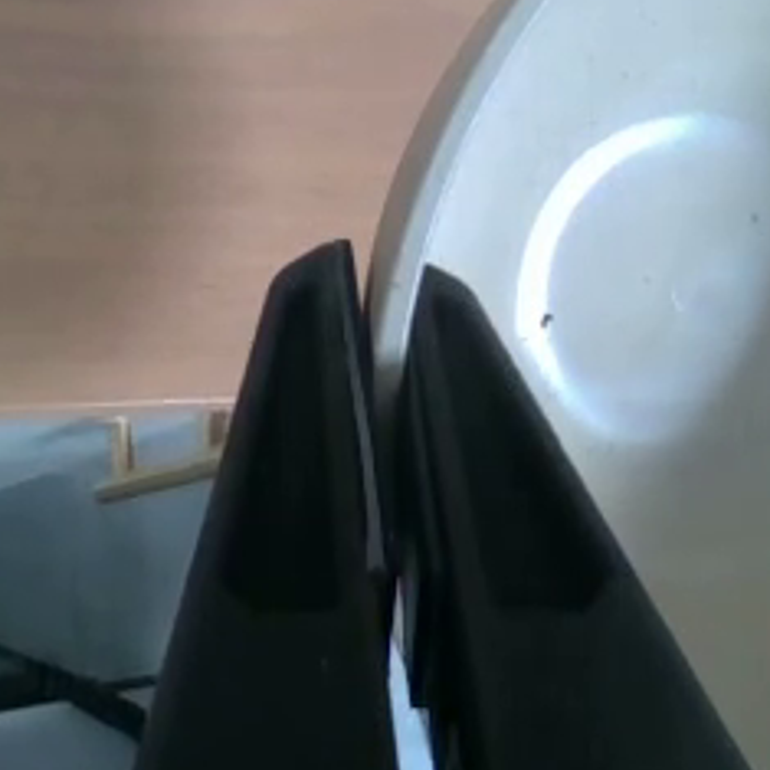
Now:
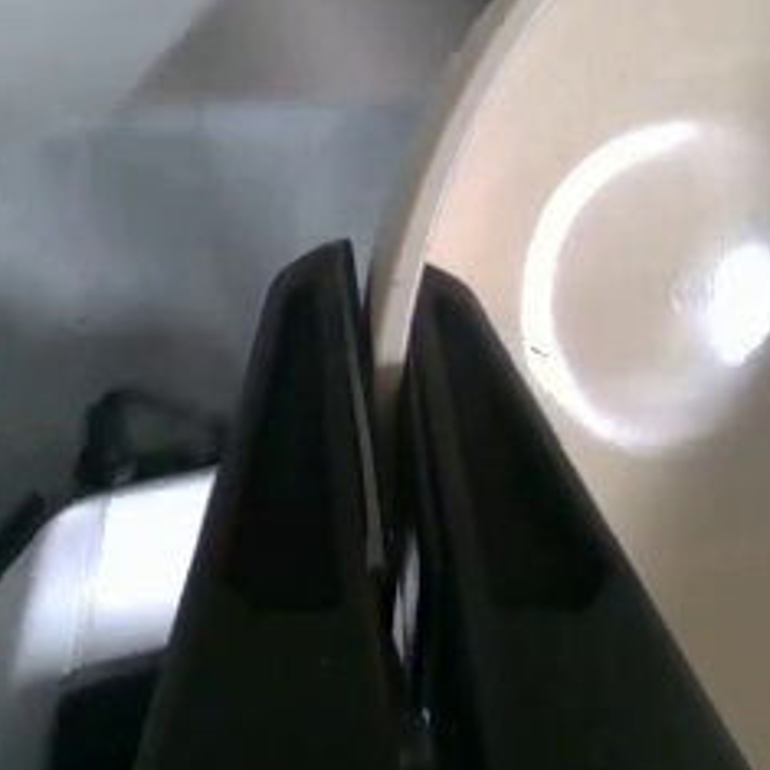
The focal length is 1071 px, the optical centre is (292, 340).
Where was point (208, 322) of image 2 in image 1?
[50, 569]
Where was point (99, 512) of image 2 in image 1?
out of view
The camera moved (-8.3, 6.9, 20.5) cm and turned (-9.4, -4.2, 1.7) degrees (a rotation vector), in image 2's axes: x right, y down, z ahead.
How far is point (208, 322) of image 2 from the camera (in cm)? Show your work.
Match in image 1: (50, 569)
Lens distortion: small
Corrected for the turn = (50, 569) rotated by (9.4, 4.2, -1.7) degrees = (140, 394)
Parallax in y = 394 - 322 = 72 px
Pixels from centre = 394 - 340 = 54 px
Depth = (focal length * move down - pixels from centre * move ahead) / parallax = (1071 * 6.9 - 54 * 20.5) / 72 = (7389.9 - 1107) / 72 = 6282.9 / 72 = 87.3 cm
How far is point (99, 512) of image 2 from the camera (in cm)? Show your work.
Match in image 1: out of view, so can't triangulate
Depth ~ 56.5 cm
